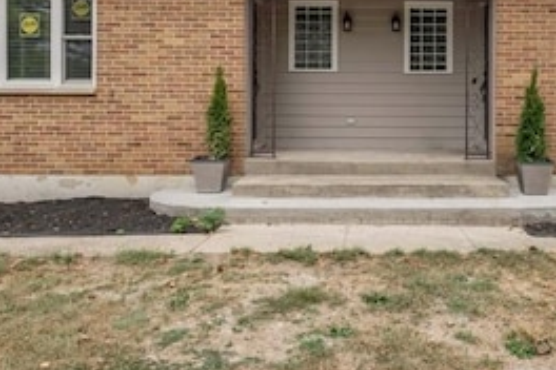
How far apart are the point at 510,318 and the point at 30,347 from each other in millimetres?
3001

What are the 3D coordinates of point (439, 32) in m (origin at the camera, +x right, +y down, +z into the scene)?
(2.50, -2.37, 9.30)

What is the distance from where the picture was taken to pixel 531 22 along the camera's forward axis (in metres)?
7.45

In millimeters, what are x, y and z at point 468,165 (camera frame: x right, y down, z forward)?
(2488, -262, 7960)

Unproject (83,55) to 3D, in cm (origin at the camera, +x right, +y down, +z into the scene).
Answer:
(-244, -170, 834)

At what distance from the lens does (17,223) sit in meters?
7.56

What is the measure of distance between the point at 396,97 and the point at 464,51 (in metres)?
1.28

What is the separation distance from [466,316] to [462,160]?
4.16 m

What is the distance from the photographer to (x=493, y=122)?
7.80 meters

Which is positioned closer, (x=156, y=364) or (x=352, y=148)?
(x=156, y=364)

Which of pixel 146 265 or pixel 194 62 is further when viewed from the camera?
pixel 194 62

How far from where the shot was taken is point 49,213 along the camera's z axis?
7.87 meters

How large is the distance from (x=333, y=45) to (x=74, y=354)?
6.59 m

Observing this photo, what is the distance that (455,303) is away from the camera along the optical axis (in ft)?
14.9

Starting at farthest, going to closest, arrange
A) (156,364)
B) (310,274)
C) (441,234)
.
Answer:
(441,234), (310,274), (156,364)

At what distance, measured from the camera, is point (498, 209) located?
22.4ft

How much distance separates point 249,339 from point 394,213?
326cm

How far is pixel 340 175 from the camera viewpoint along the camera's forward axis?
811cm

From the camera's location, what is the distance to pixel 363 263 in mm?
5581

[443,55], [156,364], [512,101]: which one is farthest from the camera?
[443,55]

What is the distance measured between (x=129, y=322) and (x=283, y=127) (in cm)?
563

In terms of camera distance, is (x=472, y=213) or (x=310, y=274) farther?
(x=472, y=213)

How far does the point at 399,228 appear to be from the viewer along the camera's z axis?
680 centimetres
